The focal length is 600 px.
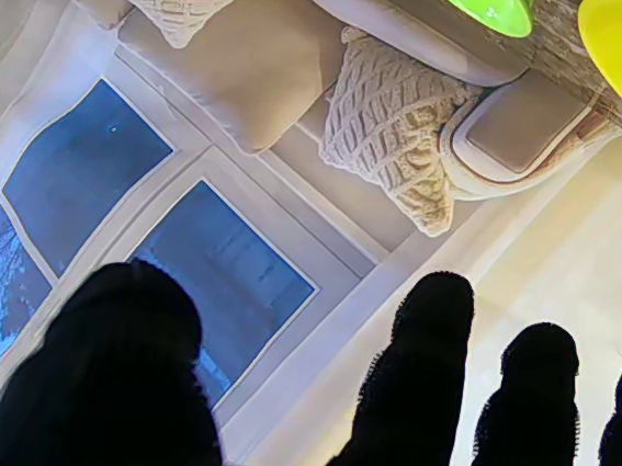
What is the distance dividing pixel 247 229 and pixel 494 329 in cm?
29.9

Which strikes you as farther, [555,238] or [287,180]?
[287,180]

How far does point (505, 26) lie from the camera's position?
0.316 metres

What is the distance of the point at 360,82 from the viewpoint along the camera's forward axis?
2.319 ft

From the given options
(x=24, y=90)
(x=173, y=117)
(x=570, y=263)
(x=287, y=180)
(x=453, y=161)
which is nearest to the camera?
(x=570, y=263)

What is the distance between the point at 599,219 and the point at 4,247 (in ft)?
2.350

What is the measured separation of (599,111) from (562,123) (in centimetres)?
3.8

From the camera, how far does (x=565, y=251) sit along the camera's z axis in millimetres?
516

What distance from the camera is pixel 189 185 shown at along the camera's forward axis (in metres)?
0.749

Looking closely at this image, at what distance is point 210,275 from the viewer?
691 millimetres

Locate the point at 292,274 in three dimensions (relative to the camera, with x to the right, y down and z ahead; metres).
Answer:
(-0.015, 0.043, 0.644)

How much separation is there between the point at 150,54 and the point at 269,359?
1.516ft

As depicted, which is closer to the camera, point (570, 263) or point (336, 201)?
point (570, 263)

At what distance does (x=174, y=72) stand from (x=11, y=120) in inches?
10.04

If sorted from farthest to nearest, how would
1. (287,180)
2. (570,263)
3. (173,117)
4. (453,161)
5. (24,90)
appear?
1. (24,90)
2. (173,117)
3. (287,180)
4. (453,161)
5. (570,263)

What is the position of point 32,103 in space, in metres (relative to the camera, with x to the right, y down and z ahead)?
(-0.364, -0.176, 0.928)

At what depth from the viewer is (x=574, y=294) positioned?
499mm

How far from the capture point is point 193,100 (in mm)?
796

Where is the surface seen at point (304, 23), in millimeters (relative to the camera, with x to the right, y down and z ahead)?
(-4, -266, 785)

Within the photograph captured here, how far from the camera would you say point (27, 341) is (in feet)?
2.558

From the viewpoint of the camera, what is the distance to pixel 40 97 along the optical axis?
3.035ft

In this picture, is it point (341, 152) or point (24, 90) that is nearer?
point (341, 152)

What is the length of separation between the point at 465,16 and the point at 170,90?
0.398 m
